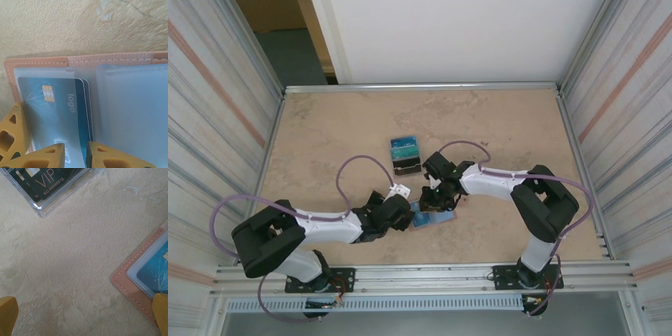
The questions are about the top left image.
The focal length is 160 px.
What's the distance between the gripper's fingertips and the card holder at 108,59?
2 in
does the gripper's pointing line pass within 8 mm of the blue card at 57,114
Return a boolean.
false
